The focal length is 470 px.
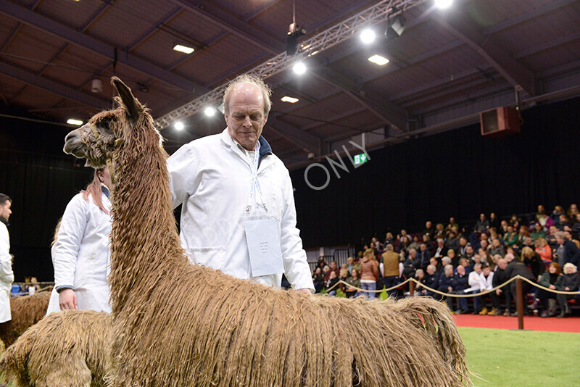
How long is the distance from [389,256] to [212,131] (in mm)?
9974

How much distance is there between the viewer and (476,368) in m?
5.31

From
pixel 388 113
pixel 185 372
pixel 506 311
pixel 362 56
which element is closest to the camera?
pixel 185 372

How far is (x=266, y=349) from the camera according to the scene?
5.16ft

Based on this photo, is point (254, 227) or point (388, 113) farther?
point (388, 113)

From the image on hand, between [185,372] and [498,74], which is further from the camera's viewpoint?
[498,74]

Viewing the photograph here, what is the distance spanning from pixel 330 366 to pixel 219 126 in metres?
19.0

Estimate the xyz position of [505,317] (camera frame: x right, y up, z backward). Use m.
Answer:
(4.93, -2.84, -10.83)

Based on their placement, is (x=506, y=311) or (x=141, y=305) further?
(x=506, y=311)

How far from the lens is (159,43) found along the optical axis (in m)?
14.6

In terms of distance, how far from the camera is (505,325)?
9250 mm

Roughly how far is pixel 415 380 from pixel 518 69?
600 inches

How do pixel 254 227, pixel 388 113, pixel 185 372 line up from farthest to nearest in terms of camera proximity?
pixel 388 113
pixel 254 227
pixel 185 372

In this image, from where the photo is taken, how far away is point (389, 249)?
576 inches

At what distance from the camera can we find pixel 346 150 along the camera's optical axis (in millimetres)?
20609

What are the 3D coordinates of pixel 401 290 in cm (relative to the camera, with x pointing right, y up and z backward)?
(334, -291, -1424)

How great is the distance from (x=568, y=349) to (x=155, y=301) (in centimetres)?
638

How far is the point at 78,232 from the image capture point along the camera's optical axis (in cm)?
322

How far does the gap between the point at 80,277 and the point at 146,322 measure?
181 centimetres

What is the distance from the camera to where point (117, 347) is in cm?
166

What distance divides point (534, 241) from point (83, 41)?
1391 centimetres

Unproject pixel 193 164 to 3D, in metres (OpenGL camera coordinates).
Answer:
(-0.44, 0.13, -2.14)

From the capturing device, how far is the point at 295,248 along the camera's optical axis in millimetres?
2342
